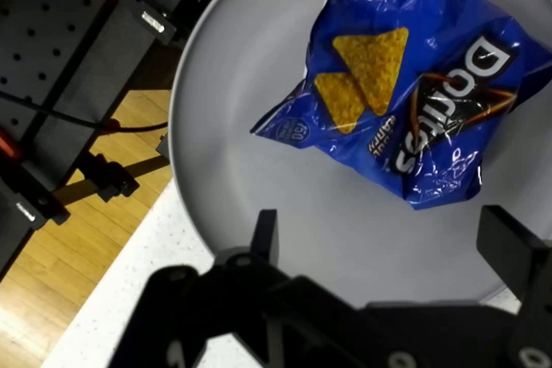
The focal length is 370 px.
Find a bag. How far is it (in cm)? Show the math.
Position in the image: (428, 56)
Opposite edges: (311, 32), (490, 137)
Apparent size = √((490 − 311)² + (137 − 32)²) = 208 px
Physical size ≈ 11.4 cm
Depth = focal length × physical size / apparent size = 370 × 11.4 / 208 = 20.3 cm
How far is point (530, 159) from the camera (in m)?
0.246
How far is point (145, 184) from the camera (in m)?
1.205
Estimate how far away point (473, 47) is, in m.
0.200
